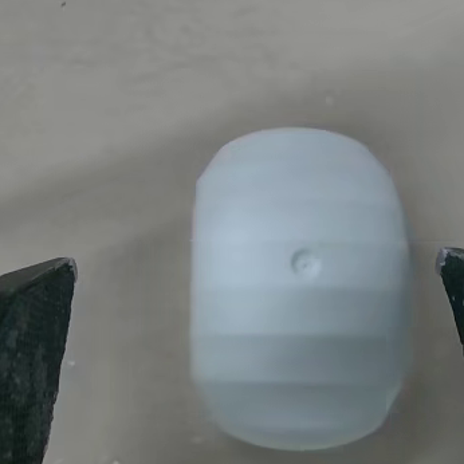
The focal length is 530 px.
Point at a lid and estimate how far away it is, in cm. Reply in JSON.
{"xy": [303, 284], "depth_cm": 8.6}
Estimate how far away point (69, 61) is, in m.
0.13
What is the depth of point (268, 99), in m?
0.12
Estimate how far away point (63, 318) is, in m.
0.09
